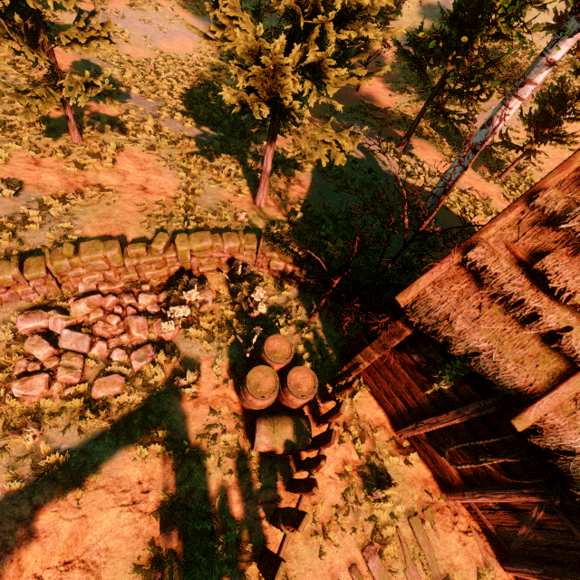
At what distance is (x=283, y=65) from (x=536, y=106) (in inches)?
988

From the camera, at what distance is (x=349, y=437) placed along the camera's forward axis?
20.8ft

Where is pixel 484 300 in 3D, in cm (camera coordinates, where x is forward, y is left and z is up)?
(411, -276, -15)

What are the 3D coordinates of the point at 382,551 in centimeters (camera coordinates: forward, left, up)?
(533, -171, -480)

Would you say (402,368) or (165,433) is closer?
(165,433)

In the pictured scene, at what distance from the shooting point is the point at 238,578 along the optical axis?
15.0ft

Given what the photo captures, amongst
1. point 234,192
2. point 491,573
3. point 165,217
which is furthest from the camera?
point 234,192

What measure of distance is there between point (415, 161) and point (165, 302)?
14.4m

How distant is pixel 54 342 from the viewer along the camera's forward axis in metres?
5.82

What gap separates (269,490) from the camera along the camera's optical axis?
534 centimetres

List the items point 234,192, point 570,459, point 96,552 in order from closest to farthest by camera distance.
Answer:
point 570,459
point 96,552
point 234,192

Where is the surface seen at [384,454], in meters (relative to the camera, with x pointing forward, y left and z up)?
(6.33, -2.07, -3.59)

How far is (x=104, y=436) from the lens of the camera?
5.11m

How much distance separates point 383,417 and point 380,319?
259 cm

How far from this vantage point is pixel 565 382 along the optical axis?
141 inches

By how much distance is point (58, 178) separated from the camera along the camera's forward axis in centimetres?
841

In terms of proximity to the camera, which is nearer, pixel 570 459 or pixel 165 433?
pixel 570 459

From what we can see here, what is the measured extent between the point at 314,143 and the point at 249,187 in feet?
9.96

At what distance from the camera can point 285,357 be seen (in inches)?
231

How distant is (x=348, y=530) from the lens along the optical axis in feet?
17.5

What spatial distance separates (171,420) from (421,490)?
5.33m

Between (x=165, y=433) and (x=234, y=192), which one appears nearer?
(x=165, y=433)

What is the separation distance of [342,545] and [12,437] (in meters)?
5.96
